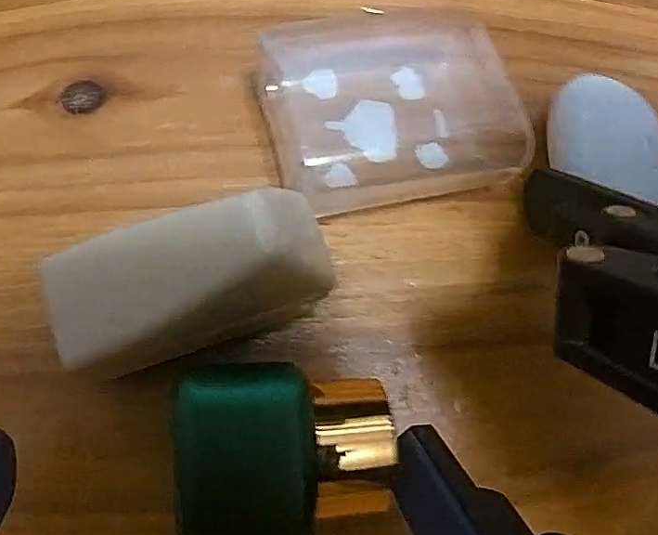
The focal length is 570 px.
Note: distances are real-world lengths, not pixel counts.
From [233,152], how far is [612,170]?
0.344ft

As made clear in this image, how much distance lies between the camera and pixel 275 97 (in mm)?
152

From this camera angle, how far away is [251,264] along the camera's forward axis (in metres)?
0.097

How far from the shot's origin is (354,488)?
0.344 feet

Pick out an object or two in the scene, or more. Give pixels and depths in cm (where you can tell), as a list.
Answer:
- clear plastic box (388,116)
- gold cap (354,442): 10.5 cm
- white oval case (615,144): 14.5 cm
- beige wedge-shaped block (188,279): 9.8 cm

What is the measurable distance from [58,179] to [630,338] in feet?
0.452

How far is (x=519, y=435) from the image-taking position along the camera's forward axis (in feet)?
0.474

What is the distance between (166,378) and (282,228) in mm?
56

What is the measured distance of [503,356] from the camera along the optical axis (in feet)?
0.487

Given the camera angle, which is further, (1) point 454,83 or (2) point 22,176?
(1) point 454,83

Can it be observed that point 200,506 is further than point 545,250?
No

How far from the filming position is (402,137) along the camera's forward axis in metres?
0.156

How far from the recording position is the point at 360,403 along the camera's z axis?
11.0 cm

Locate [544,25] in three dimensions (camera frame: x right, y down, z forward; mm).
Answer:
(79, -83, 178)

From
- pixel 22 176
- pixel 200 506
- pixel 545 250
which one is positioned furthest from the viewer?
pixel 545 250

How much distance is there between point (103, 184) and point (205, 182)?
0.089 feet

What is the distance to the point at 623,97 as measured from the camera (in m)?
0.150

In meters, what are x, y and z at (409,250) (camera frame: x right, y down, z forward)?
(0.021, -0.005, 0.150)
